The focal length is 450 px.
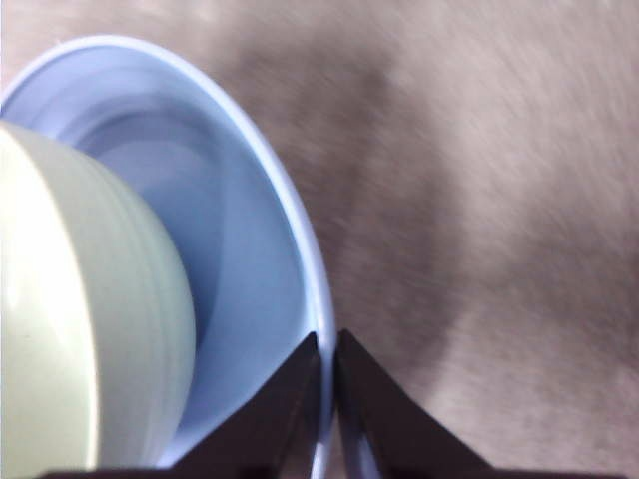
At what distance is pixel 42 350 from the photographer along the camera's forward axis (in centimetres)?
18.0

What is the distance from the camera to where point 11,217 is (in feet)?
0.562

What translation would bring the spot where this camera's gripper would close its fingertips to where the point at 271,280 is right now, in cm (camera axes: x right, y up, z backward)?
(-1.8, 1.6, -1.5)

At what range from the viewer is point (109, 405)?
0.313 feet

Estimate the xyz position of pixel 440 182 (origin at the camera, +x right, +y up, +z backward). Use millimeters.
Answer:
(40, 20, -159)

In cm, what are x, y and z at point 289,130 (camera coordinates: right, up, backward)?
(-1.7, 4.7, -19.6)

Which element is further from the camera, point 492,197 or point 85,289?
point 492,197

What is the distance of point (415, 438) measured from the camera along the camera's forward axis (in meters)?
0.073

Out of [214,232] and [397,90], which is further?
[397,90]

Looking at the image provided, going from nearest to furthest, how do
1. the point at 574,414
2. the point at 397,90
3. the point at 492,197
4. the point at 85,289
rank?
1. the point at 85,289
2. the point at 574,414
3. the point at 492,197
4. the point at 397,90

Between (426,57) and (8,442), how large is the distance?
0.688 ft

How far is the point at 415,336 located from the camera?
0.155 metres

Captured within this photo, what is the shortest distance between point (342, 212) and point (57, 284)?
0.386 ft

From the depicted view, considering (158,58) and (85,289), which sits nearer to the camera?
(85,289)

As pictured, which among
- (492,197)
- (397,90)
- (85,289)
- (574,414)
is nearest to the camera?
(85,289)

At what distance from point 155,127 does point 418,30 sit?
0.342 ft

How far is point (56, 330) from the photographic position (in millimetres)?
181

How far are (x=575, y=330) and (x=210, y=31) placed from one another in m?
0.216

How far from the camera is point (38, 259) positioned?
17.9 cm

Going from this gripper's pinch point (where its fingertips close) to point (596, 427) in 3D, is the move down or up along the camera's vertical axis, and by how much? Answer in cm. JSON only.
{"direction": "down", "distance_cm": 2.3}

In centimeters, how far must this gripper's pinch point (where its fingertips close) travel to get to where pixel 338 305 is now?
4.7

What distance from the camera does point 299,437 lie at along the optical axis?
8.3cm

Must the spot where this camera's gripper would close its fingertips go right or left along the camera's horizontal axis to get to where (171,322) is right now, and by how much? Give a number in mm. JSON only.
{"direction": "left", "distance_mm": 42}

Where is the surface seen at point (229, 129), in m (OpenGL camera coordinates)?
(-0.030, 0.033, -0.137)

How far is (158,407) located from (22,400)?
0.327 ft

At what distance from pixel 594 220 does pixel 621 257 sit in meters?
0.013

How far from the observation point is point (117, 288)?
10.2 cm
